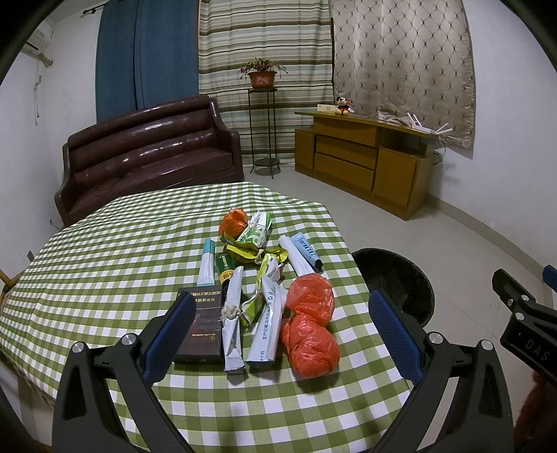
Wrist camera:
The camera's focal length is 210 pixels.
Find the distance between the brown sofa at column 146, row 153 and the camera. In cm, please. 165.5 centimetres
Order the wooden cabinet at column 366, row 160 and the green tube at column 224, row 268 by distance to the camera: which is closest? the green tube
Camera distance of the green checked table at column 104, row 265? In cm, please. 27.5 centimetres
depth of the dark box at column 201, row 323
In cm, please. 18.0 centimetres
Please give distance of the brown sofa at column 146, row 153 from the green checked table at column 104, row 265. In cm, please. 190.1 centimetres
How far back from the lens is the small orange bag at column 233, row 223? In cm, please. 30.9 centimetres
Please compute the straight-line distance between the small orange bag at column 233, row 223 and the green tube at column 224, row 268. In cm, please. 8.6 centimetres
What's the camera depth reading for the plant stand at column 267, row 162? In cm, please. 220.9 centimetres
